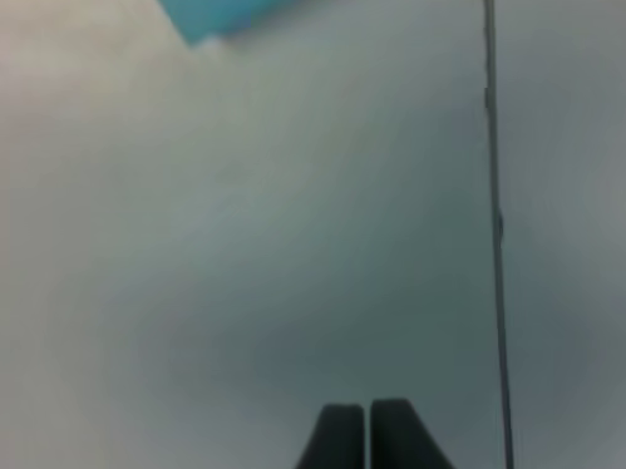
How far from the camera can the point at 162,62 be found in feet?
0.61

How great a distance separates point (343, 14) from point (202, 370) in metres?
0.10

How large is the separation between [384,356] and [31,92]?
0.11 m

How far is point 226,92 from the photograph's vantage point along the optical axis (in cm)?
18.8

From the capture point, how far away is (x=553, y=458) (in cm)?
22.3

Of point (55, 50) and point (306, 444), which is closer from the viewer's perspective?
point (55, 50)

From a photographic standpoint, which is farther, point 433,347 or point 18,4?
point 433,347

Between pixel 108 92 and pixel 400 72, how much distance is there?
0.07m

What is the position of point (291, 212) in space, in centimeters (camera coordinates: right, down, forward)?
(-0.6, -0.6, 19.8)

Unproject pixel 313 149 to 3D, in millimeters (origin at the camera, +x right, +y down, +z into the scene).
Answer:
(0, -22, 194)

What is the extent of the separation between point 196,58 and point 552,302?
4.55 inches

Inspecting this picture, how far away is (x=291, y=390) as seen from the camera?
211 millimetres

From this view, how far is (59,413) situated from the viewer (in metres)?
0.21

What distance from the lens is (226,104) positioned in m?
0.19

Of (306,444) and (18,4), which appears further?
(306,444)

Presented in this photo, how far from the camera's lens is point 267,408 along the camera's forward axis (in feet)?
0.69

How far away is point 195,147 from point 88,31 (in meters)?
0.04

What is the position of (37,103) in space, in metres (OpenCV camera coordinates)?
(-0.066, -0.031, 0.186)

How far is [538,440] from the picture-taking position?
0.725ft

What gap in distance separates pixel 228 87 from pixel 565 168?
90mm

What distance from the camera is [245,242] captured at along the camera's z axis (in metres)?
0.20
